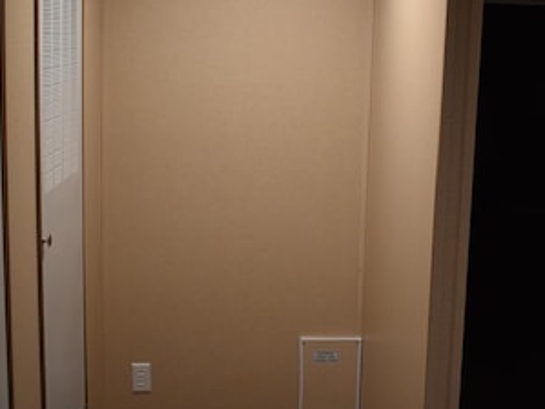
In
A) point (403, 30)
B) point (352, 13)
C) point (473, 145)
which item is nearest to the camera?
point (473, 145)

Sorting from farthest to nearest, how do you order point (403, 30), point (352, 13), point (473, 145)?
point (352, 13), point (403, 30), point (473, 145)

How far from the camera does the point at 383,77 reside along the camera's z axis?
10.3ft

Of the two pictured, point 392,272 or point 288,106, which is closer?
point 392,272

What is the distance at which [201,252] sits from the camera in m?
3.58

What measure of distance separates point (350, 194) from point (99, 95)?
1062mm

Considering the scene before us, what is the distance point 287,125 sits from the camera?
3.47m

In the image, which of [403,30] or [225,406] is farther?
[225,406]

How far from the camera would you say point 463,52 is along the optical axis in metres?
2.19

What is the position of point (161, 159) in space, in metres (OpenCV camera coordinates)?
(-0.44, -0.18, 3.50)

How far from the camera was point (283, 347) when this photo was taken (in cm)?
367

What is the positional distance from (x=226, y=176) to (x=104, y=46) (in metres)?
0.69

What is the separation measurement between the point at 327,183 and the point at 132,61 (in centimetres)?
91

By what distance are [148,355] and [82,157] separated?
991 mm

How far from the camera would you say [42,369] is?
255 cm

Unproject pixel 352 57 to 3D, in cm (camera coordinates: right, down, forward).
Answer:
(32, -59, 343)

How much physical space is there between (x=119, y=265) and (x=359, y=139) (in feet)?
3.61

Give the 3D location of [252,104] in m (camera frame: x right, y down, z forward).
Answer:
(-0.08, -0.40, 3.46)

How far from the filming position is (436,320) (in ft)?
7.72

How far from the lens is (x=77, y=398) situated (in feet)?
10.3

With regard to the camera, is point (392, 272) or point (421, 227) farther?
point (392, 272)

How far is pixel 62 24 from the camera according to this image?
2.71 meters

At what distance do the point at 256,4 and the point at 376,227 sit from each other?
99cm
